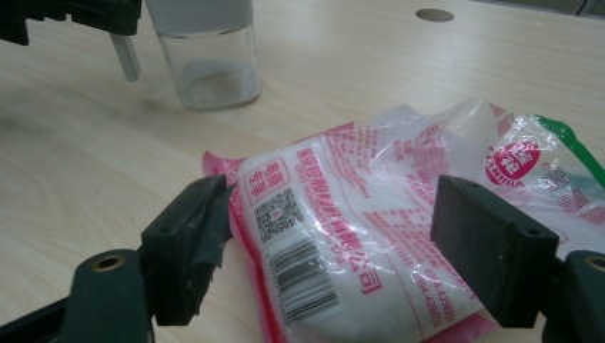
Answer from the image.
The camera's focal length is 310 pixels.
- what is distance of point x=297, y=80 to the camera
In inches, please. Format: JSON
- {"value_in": 12.0}
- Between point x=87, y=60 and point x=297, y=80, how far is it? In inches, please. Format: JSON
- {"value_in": 9.6}
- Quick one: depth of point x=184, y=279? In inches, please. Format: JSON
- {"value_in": 2.6}
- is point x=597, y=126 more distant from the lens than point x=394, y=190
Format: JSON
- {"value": true}
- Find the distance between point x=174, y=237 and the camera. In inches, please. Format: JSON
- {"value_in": 2.5}
